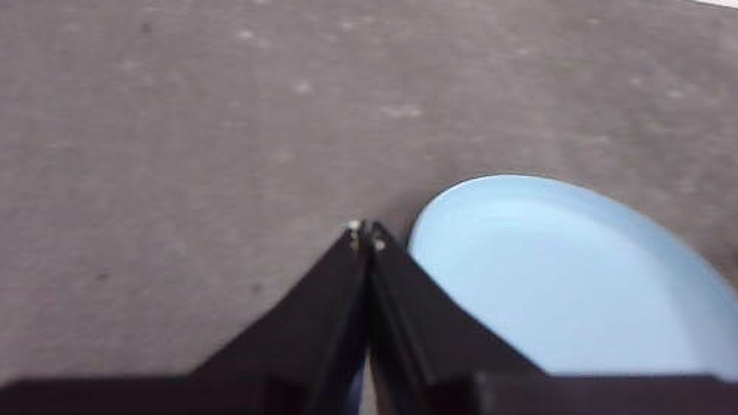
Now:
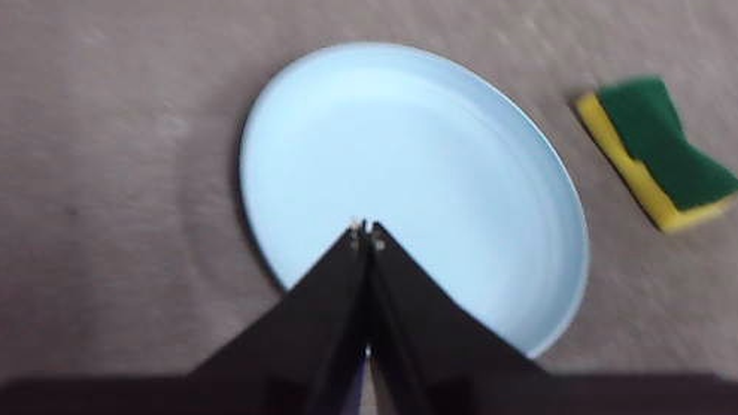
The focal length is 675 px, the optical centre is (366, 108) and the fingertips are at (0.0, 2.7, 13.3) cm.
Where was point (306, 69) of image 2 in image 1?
[466, 189]
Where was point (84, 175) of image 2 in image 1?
[270, 260]
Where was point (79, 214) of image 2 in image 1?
[264, 290]
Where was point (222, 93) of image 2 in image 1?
[390, 209]
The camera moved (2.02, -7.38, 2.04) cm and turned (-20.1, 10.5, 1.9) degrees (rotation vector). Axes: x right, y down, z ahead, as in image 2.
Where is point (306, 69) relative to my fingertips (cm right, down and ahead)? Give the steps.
Same point in image 1: (466, 189)
Lens distortion: small
Corrected for the turn = (466, 189) rotated by (20.1, -10.5, -1.9) degrees = (340, -53)
Shift in y = -53 - 69 = -122 px
Pixels from centre = -53 - 108 = -161 px
Depth = (focal length * move down - pixels from centre * move ahead) / shift = (675 * (-7.38) - (-161) * 2.04) / (-122) = (-4981.5 - (-328.44)) / (-122) = -4653.06 / (-122) = 38.1 cm
Right of the camera = (x - centre x) * depth / focal length = (306 - 366) * 38.1 / 675 = -3.4 cm
Down from the camera = (y - centre y) * depth / focal length = (69 - 108) * 38.1 / 675 = -2.2 cm
Offset = (right, down, depth) - fingertips = (-3.4, -2.2, 38.1) - (0.0, 2.7, 13.3) = (-3.4, -4.9, 24.8) cm
Is that point where the fingertips would close? no
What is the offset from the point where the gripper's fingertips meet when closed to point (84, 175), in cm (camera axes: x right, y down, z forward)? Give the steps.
Same point in image 1: (270, 260)
Lens distortion: small
Corrected for the turn = (270, 260) rotated by (20.1, -10.5, -1.9) degrees = (142, 26)
Shift in y = 26 - 175 = -149 px
Pixels from centre = 26 - 108 = -82 px
Depth = (focal length * move down - pixels from centre * move ahead) / shift = (675 * (-7.38) - (-82) * 2.04) / (-149) = (-4981.5 - (-167.28)) / (-149) = -4814.22 / (-149) = 32.3 cm
Right of the camera = (x - centre x) * depth / focal length = (84 - 366) * 32.3 / 675 = -13.5 cm
Down from the camera = (y - centre y) * depth / focal length = (175 - 108) * 32.3 / 675 = 3.2 cm
Offset = (right, down, depth) - fingertips = (-13.5, 3.2, 32.3) - (0.0, 2.7, 13.3) = (-13.5, 0.5, 19.0) cm
Is that point where the fingertips would close? no
